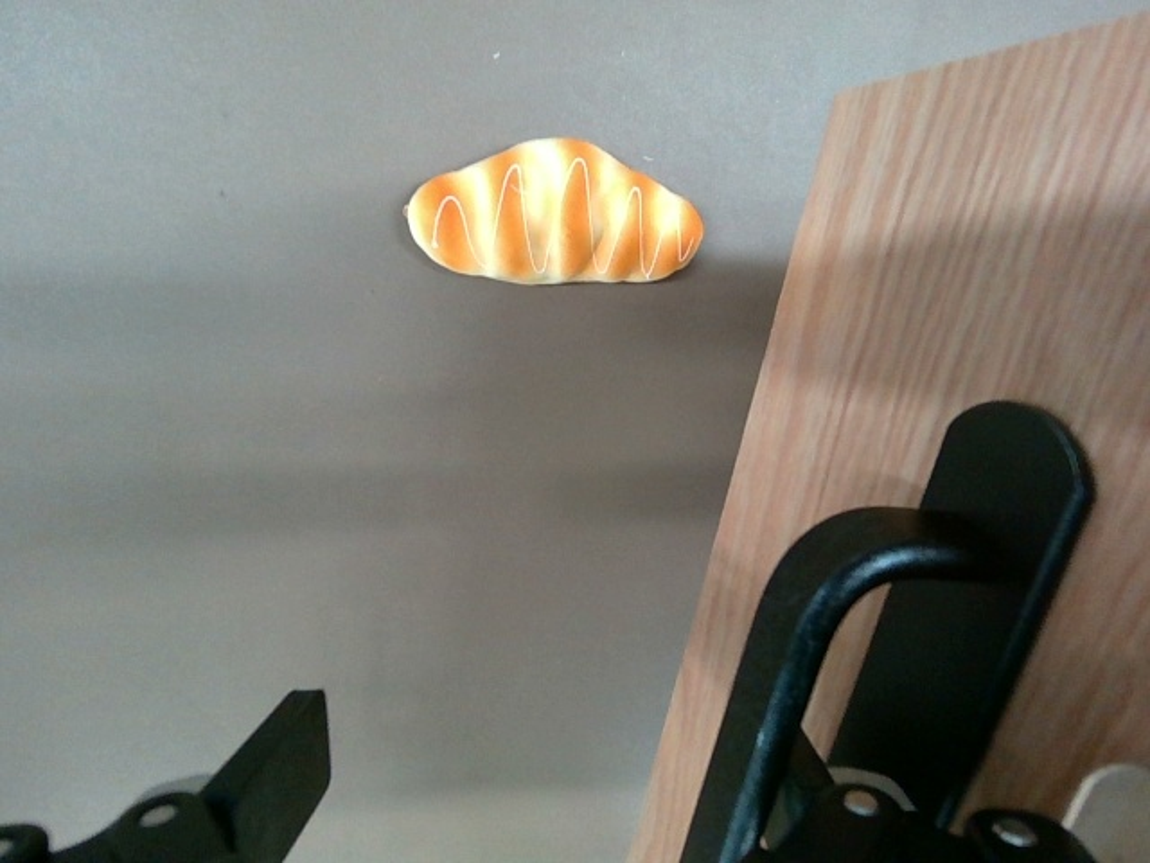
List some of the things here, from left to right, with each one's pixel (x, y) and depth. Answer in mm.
toy bread: [556, 211], 299 mm
wooden board with handle: [976, 231], 132 mm

